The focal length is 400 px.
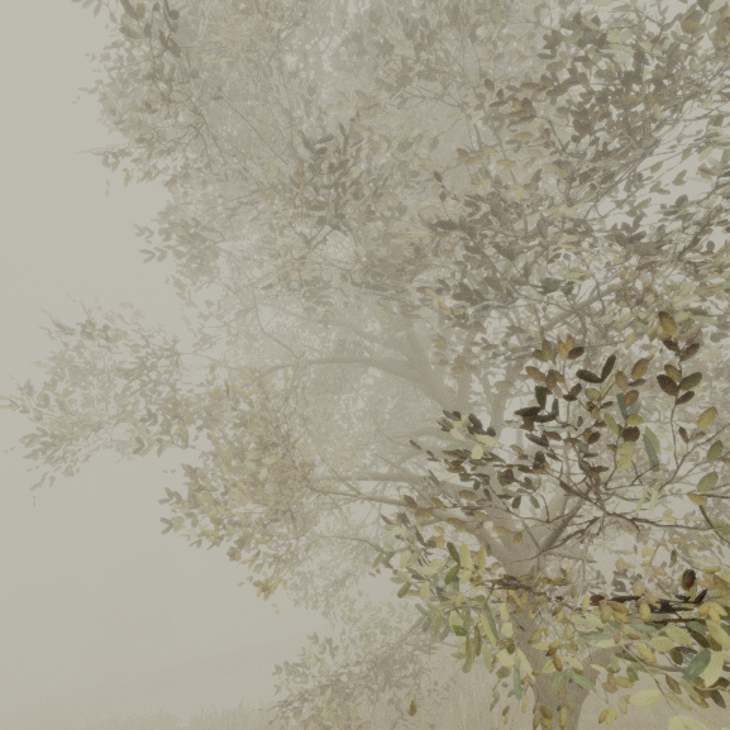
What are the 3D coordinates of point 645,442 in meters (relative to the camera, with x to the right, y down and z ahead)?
(1.91, 0.52, 2.76)

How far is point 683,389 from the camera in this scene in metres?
2.71

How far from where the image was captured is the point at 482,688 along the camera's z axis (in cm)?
1260

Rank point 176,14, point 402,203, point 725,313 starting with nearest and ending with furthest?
point 176,14
point 725,313
point 402,203

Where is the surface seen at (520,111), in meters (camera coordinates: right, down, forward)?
(1.54, -2.50, 4.00)

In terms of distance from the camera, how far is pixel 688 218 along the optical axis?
3193mm

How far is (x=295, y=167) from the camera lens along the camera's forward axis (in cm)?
708

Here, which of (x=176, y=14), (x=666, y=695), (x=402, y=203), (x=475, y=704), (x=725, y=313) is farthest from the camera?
(x=475, y=704)

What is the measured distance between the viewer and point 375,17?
19.1 ft

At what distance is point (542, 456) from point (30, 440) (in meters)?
7.82

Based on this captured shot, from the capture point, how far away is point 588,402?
306 centimetres

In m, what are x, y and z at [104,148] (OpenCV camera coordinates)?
(-3.09, -2.56, 4.77)

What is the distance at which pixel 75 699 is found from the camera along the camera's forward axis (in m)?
31.2

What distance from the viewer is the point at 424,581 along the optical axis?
377 centimetres

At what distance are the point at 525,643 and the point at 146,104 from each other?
8.94 metres

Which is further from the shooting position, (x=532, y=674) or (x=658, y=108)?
(x=658, y=108)

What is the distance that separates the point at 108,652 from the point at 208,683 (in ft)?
57.9

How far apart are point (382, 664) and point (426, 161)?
10034 mm

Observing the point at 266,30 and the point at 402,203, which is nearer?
the point at 266,30

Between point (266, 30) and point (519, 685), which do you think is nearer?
point (519, 685)

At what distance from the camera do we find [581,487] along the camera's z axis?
309 inches
